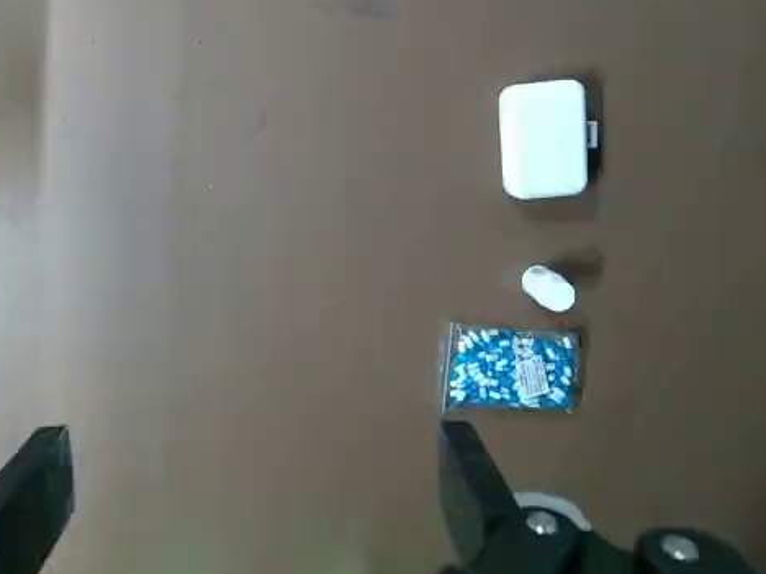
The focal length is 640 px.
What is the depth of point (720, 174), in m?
0.626
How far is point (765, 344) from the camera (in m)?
0.652
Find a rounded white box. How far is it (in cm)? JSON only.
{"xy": [544, 141], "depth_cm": 59.0}
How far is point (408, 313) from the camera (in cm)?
64.8
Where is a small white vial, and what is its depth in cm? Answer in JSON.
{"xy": [550, 288], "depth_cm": 59.6}
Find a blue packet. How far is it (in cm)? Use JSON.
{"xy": [513, 368], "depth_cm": 64.7}
